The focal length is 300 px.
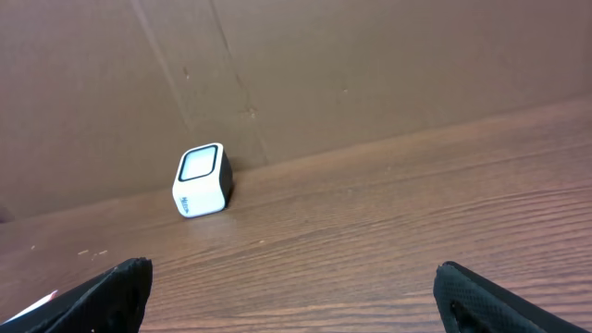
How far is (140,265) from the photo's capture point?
0.297ft

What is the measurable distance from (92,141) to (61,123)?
0.076 metres

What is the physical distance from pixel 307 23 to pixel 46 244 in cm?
69.2

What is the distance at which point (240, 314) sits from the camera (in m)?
0.323

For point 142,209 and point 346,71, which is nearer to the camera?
point 346,71

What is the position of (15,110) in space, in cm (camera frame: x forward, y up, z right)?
(68.3, 12.6, -63.9)

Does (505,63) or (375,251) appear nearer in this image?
(375,251)

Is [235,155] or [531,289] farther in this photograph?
[235,155]

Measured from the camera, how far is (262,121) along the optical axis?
2.068 feet

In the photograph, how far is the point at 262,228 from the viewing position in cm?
45.8

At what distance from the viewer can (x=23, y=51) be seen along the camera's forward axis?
61.8 centimetres

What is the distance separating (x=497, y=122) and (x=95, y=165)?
87.9 centimetres

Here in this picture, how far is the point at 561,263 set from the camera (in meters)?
0.274

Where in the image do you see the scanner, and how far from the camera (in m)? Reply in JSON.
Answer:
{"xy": [203, 180], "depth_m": 0.526}

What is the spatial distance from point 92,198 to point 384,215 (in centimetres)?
74.0

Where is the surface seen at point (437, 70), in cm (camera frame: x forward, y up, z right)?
(55.1, 17.4, 26.7)

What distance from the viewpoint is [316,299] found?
31.4 centimetres

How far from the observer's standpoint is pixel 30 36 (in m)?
0.603
